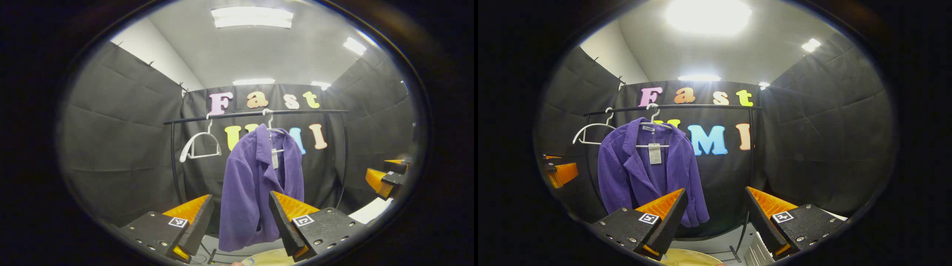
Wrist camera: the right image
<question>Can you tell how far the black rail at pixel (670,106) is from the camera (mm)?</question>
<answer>It's 434 millimeters away.</answer>
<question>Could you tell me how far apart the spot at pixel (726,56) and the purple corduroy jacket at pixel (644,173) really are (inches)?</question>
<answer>My estimate is 101.4 inches.</answer>
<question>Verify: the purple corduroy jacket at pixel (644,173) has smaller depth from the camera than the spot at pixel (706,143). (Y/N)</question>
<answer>Y.</answer>
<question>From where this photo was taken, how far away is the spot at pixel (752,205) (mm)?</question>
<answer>The spot at pixel (752,205) sits about 103 millimeters away.</answer>
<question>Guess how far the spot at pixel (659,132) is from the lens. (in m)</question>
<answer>Somewhere near 0.454 meters.</answer>
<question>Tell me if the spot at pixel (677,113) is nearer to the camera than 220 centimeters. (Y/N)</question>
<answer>Y.</answer>
